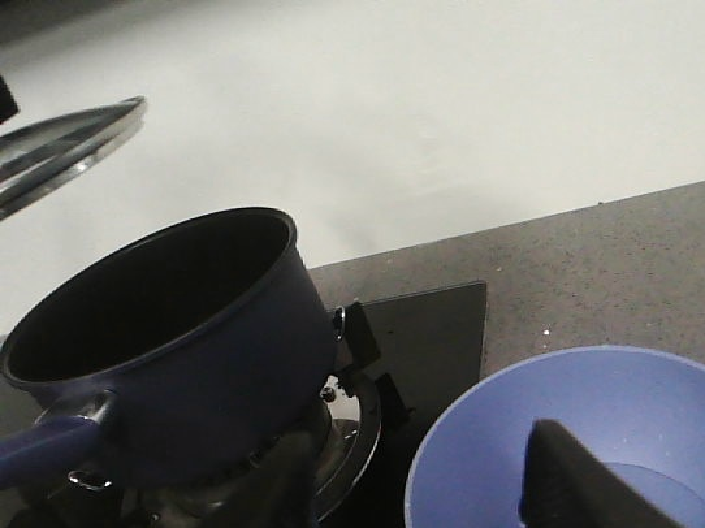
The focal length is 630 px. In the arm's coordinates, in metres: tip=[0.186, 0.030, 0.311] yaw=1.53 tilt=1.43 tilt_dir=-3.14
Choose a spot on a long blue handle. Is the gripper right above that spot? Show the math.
Long blue handle: pixel (56, 445)
Spot straight below the gripper: below the picture
Error right in the picture ≈ -0.181 m
Error up in the picture ≈ 0.129 m
Picture right, in the arm's axes = (cos(yaw), sin(yaw)) = (cos(1.53), sin(1.53)) = (0.041, 0.999)
Picture up, in the arm's axes = (-sin(yaw), cos(yaw)) = (-0.999, 0.041)
Move = error right × picture right + error up × picture up = -0.181 × (0.041, 0.999) + 0.129 × (-0.999, 0.041) = (-0.136, -0.176) m
Goal = tip + move = (0.186, 0.030) + (-0.136, -0.176) = (0.050, -0.146) m
Length of the move = √((-0.136)² + (-0.176)²) = 0.222 m
Lined up (within 0.02 m)? 0.222 ≥ 0.02, so no
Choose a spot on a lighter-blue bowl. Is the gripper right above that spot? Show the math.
Lighter-blue bowl: pixel (674, 428)
Spot straight below the gripper: below the picture
Error right in the picture ≈ 0.078 m
Error up in the picture ≈ 0.145 m
Picture right, in the arm's axes = (cos(yaw), sin(yaw)) = (cos(1.53), sin(1.53)) = (0.041, 0.999)
Picture up, in the arm's axes = (-sin(yaw), cos(yaw)) = (-0.999, 0.041)
Move = error right × picture right + error up × picture up = 0.078 × (0.041, 0.999) + 0.145 × (-0.999, 0.041) = (-0.142, 0.084) m
Goal = tip + move = (0.186, 0.030) + (-0.142, 0.084) = (0.044, 0.114) m
Length of the move = √((-0.142)² + 0.084²) = 0.165 m
Lined up (within 0.02 m)? 0.165 ≥ 0.02, so no
